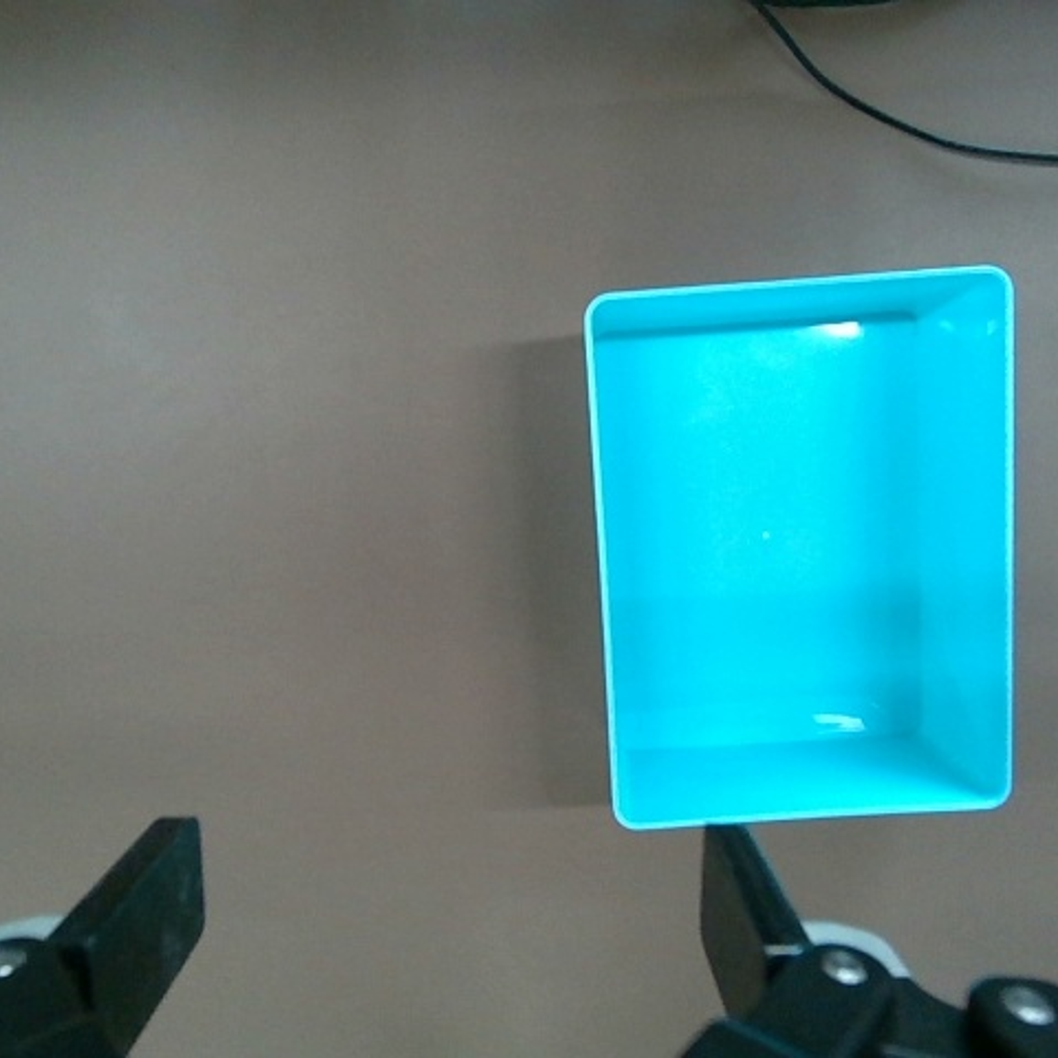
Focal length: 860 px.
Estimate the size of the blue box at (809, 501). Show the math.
True size ≈ 31.8 cm
Opposite edges: (797, 281), (827, 814)
Size in the image = √((827 − 797)² + (814 − 281)²) = 534 px
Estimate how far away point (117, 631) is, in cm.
61.7
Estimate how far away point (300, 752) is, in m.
0.624
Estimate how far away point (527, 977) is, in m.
0.640
